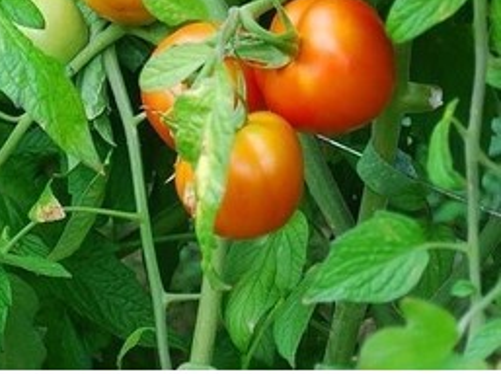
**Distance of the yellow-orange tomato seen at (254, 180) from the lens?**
About 1142 mm

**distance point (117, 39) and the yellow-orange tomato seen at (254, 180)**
About 201 mm

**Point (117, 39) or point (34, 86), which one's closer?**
Point (34, 86)

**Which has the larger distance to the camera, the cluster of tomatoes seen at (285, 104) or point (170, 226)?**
Point (170, 226)

